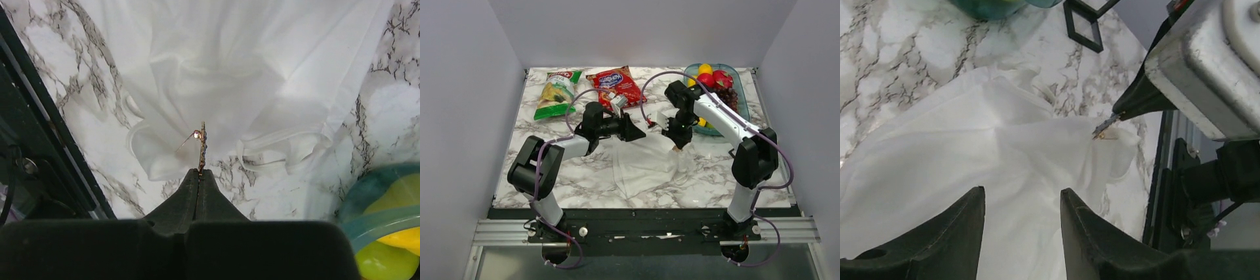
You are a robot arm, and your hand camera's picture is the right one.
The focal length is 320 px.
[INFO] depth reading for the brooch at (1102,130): 25.4 centimetres
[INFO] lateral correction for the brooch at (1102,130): right by 5.9 centimetres
